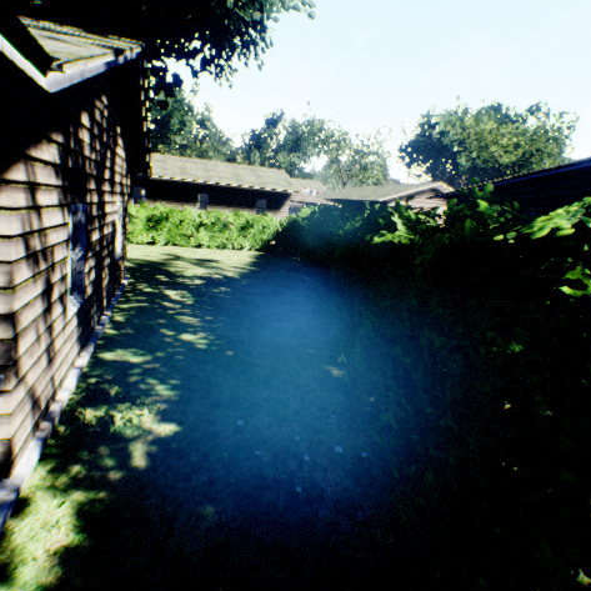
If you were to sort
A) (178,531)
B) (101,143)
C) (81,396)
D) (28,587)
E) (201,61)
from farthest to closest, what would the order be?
(201,61)
(101,143)
(81,396)
(178,531)
(28,587)

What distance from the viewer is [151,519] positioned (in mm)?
3885

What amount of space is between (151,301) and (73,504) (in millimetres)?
7746

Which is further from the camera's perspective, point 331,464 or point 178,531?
point 331,464

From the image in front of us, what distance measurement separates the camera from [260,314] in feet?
36.0

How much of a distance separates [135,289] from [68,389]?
727 cm

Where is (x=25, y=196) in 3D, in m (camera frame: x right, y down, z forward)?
(-2.48, -0.92, 3.70)

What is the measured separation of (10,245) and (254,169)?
3674 cm

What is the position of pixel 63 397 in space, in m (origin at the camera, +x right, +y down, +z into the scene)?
(-3.00, 1.30, 5.46)

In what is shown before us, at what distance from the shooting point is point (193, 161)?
36.4 metres

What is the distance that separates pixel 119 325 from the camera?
9076 mm

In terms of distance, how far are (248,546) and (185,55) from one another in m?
23.3

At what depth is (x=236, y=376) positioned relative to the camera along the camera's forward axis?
698 cm

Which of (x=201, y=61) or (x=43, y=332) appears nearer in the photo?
(x=43, y=332)

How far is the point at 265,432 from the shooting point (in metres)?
5.39

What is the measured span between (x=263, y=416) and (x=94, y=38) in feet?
20.7

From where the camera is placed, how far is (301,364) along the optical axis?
25.5ft

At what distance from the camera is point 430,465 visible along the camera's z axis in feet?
12.3

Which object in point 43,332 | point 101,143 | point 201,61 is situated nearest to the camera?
point 43,332

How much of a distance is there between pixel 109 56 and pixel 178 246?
21171mm

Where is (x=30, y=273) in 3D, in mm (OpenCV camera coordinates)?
(-2593, -237, 4021)

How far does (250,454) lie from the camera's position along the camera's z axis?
493 centimetres

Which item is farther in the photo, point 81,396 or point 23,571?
point 81,396
